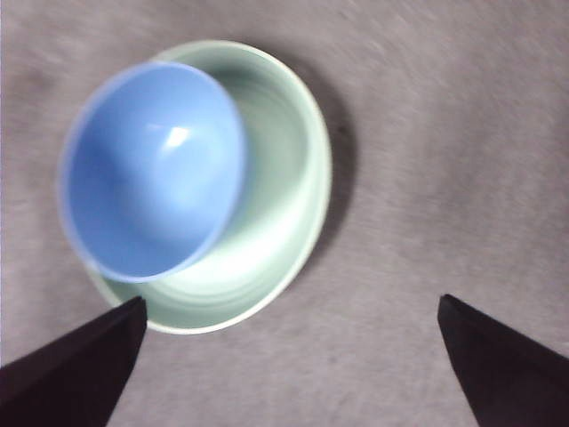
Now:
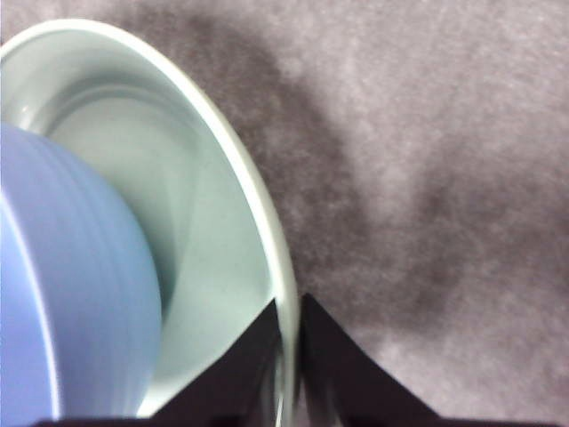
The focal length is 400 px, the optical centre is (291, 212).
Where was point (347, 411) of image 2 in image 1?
on the gripper
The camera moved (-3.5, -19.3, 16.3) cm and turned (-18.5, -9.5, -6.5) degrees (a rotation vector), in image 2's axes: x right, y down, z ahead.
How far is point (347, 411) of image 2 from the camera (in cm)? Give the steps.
In image 1: it moves with the camera, so can't triangulate
Estimated depth: about 6.7 cm
